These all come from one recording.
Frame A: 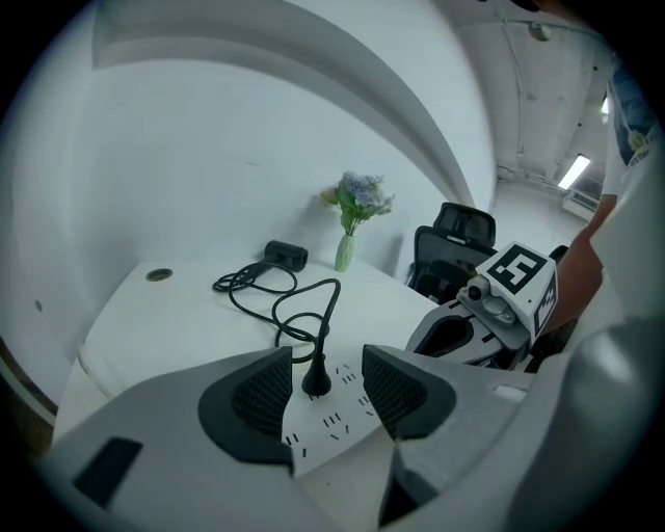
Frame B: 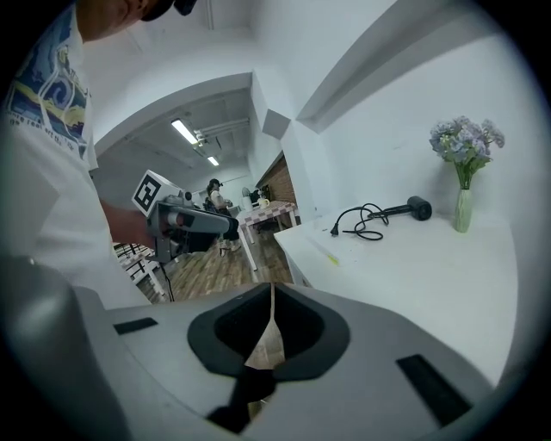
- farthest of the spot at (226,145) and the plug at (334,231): the spot at (226,145)
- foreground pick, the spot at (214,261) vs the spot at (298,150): the spot at (298,150)
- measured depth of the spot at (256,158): 3670 mm
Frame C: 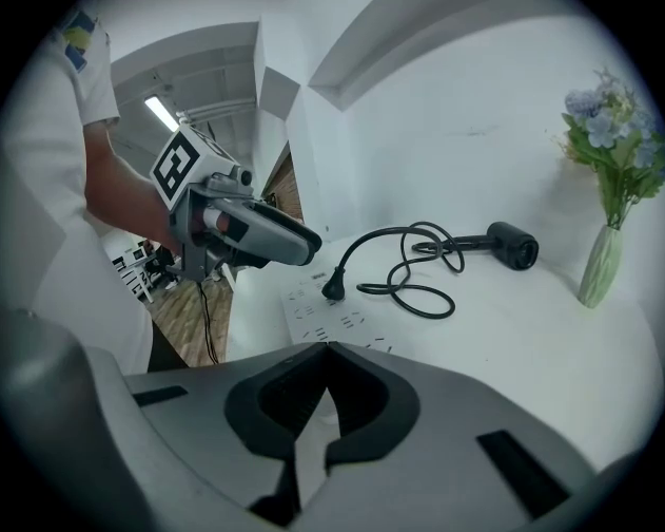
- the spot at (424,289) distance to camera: 229 mm
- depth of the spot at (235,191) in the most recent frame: 155 mm
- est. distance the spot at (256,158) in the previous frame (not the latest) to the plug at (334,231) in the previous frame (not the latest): 3824 mm
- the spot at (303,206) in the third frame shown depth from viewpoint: 1085 mm
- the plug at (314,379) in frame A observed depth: 122 mm
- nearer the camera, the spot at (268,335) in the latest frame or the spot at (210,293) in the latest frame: the spot at (268,335) in the latest frame
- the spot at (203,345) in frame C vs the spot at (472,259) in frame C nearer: the spot at (472,259) in frame C
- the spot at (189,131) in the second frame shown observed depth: 2521 mm
